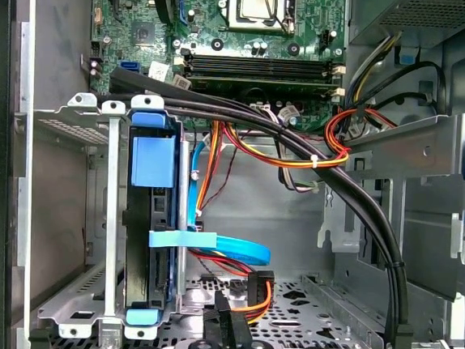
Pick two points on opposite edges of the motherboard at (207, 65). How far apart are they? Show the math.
True span ~ 23.1 cm
Edge pixels: (93, 65), (343, 65)
Span in pixels = 343 - 93 = 250 px
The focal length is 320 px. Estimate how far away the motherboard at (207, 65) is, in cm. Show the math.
Depth = focal length * true span / span in pixels = 320 * 23.1 / 250 = 29.6 cm
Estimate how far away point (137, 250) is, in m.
0.173
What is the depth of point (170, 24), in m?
0.287
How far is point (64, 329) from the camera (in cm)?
16.7
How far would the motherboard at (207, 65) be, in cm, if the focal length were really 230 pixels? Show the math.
Depth = focal length * true span / span in pixels = 230 * 23.1 / 250 = 21.3 cm
